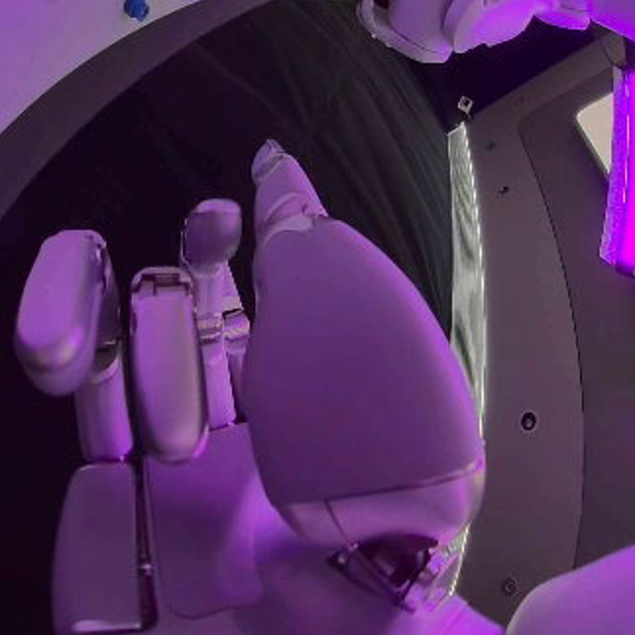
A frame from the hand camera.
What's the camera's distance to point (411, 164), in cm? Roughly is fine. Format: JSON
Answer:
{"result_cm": 149}
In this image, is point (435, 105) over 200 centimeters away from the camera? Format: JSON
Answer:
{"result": true}
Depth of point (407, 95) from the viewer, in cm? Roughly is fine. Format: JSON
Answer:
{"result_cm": 183}
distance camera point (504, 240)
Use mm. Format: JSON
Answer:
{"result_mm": 1597}
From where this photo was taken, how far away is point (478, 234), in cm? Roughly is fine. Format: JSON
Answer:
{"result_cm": 176}
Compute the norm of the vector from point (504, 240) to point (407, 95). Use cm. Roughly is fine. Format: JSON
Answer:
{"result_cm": 120}
